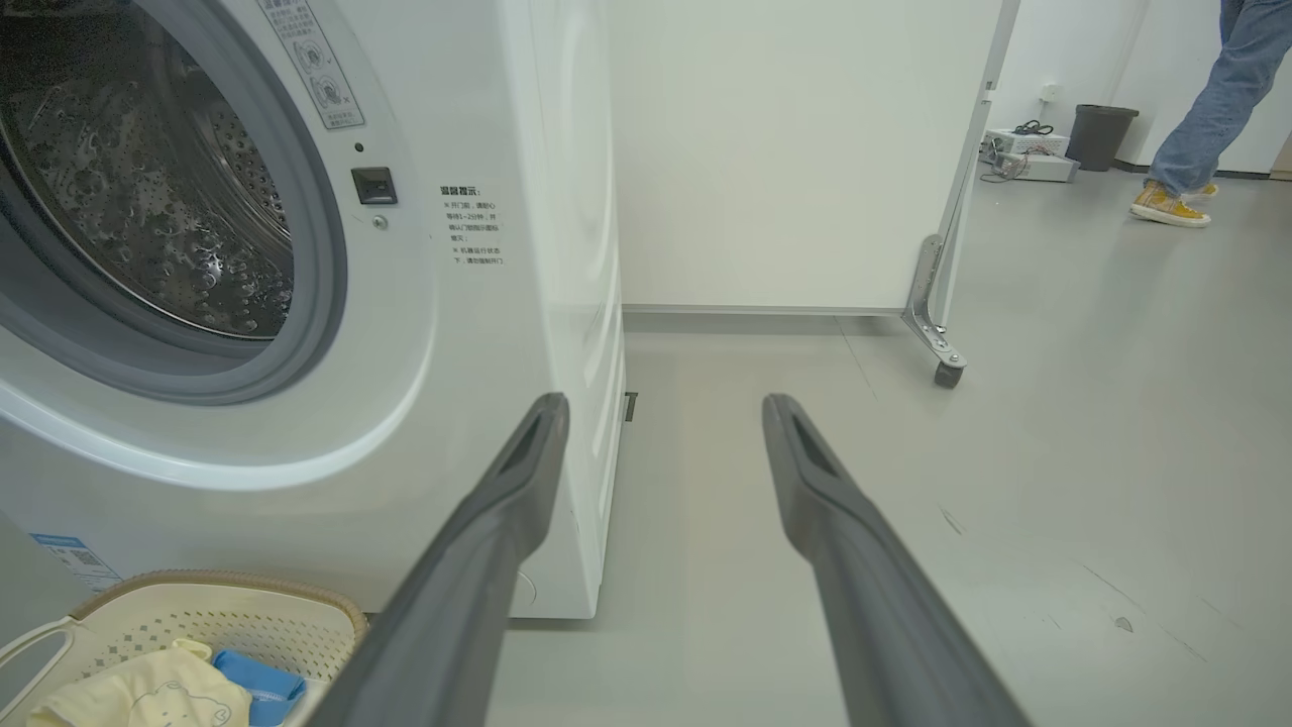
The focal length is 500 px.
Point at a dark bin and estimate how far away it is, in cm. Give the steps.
Pixel: (1101, 124)
Edges: (1072, 131), (1121, 142)
Apparent size = √((1121 - 1072)² + (142 - 131)²) = 50 px
Actual size ≈ 23.2 cm
Distance from the camera = focal length × actual size / apparent size = 500 × 23.2 / 50 = 232.0 cm
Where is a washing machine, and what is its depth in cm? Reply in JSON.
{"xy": [311, 243], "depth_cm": 31.5}
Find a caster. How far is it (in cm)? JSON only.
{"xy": [949, 375], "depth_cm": 92.1}
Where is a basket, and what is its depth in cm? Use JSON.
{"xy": [276, 619], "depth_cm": 46.6}
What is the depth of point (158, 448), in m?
0.424
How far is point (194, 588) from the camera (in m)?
0.450
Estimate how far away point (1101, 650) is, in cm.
52.5
